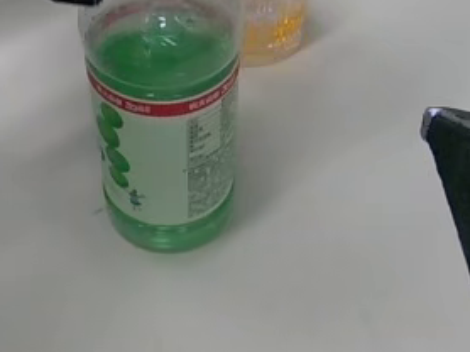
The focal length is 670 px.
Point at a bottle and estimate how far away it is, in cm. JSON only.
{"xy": [163, 34], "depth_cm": 23.2}
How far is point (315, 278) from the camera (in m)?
0.29
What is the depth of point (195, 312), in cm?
28.5
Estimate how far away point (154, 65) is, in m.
0.23
